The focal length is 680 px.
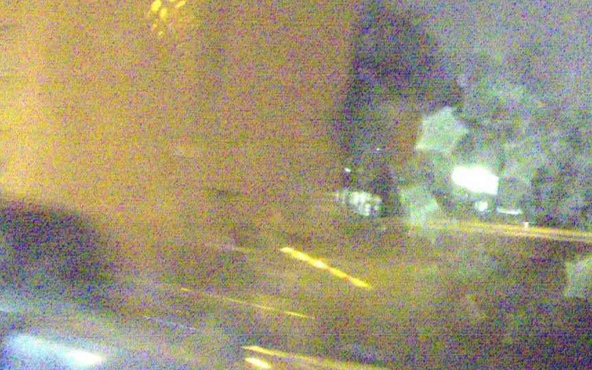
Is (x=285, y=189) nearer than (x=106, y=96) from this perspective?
No

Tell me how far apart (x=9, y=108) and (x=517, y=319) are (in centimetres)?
1984

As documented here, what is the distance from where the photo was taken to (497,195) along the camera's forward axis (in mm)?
43493

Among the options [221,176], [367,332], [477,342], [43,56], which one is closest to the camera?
[477,342]

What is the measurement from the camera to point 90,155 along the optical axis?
1972 cm

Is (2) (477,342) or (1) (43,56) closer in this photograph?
(2) (477,342)

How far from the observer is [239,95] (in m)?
23.7

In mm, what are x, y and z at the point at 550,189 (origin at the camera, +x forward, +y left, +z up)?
(39161, -15113, -186)

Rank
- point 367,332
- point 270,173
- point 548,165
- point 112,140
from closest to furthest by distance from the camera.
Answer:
point 367,332, point 112,140, point 270,173, point 548,165

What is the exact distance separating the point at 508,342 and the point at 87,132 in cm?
1895

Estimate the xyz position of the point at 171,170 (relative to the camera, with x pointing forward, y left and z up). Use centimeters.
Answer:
(2170, 372, 38)

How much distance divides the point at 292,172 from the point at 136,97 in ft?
22.6

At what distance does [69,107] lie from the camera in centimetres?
1929

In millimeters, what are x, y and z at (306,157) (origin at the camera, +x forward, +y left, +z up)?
(26257, -486, 984)

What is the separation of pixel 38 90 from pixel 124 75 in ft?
8.16

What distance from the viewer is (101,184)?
20.0 metres

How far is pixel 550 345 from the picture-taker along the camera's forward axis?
5.84 feet

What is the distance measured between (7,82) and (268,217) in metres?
9.13

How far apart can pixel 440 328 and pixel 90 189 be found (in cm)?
1879

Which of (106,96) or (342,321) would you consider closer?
(342,321)

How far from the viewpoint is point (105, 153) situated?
20.1 metres

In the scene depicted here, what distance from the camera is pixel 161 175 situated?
2142cm

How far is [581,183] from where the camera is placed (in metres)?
35.5
